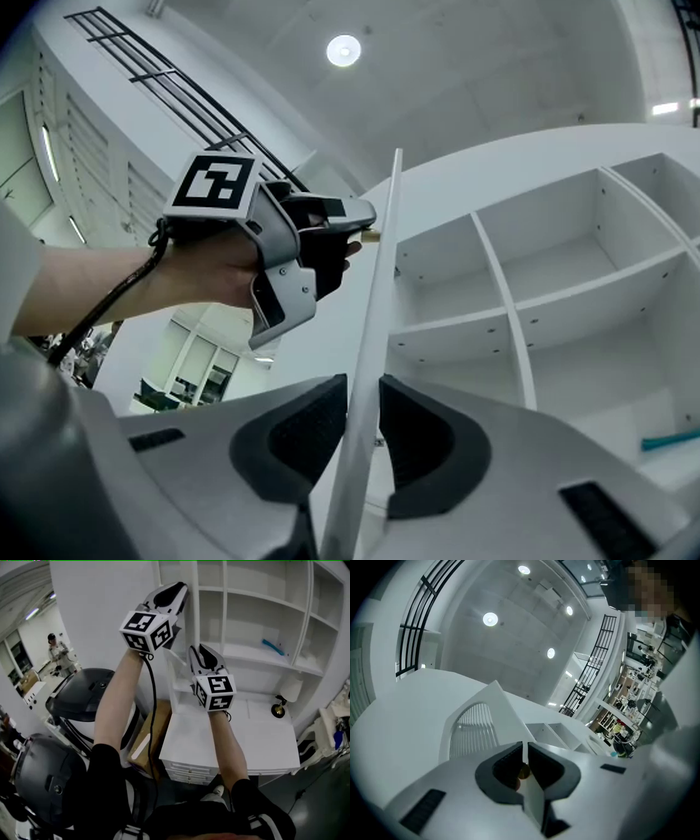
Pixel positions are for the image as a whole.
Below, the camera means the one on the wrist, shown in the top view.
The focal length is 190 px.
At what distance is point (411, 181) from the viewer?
156.8 centimetres

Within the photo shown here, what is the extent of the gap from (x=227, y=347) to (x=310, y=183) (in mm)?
5547

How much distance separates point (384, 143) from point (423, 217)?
13.241 ft

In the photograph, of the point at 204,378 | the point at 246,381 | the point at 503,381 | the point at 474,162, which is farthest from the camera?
the point at 246,381

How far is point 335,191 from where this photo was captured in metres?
4.64

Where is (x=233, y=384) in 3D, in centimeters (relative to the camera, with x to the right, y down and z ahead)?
(-390.5, 339.2, 531.8)

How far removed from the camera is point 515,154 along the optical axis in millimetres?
815

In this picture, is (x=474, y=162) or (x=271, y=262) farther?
(x=474, y=162)

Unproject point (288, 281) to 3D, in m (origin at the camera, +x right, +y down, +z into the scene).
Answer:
(-0.045, 0.001, 0.139)

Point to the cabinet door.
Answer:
[378,285]

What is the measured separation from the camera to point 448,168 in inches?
49.60

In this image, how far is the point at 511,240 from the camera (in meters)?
0.46

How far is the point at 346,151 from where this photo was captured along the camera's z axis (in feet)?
11.03

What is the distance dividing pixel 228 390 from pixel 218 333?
84.30 inches

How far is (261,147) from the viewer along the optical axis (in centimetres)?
201.9

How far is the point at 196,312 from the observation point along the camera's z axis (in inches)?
156.55

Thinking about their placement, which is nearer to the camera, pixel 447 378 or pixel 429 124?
pixel 447 378

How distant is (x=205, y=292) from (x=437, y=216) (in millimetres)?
1105
